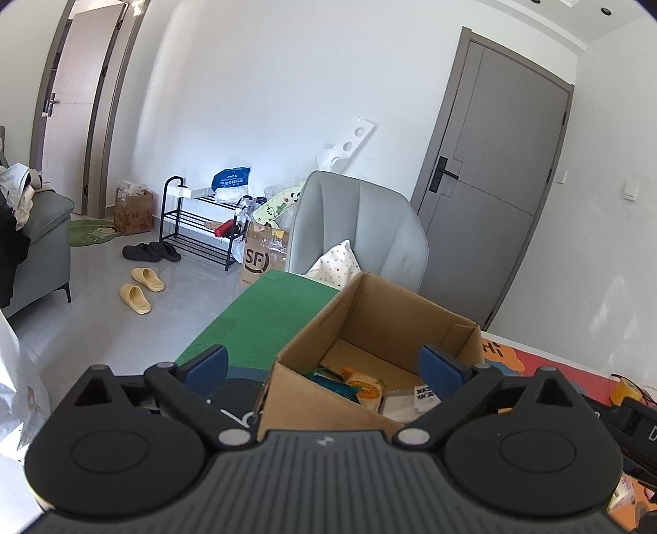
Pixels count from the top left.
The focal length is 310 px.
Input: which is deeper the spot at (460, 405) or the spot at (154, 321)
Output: spot at (154, 321)
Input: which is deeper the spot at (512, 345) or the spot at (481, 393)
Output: spot at (512, 345)
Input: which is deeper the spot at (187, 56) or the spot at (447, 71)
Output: spot at (187, 56)
